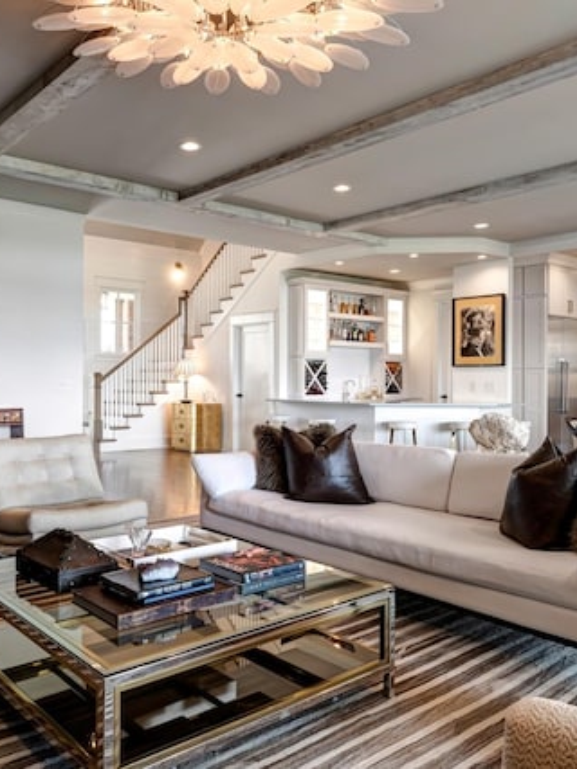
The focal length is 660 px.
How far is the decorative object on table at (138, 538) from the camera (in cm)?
297.3
